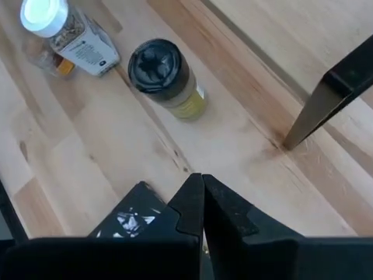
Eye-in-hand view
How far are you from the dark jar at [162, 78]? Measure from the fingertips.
Around 10.2 cm, I'd say.

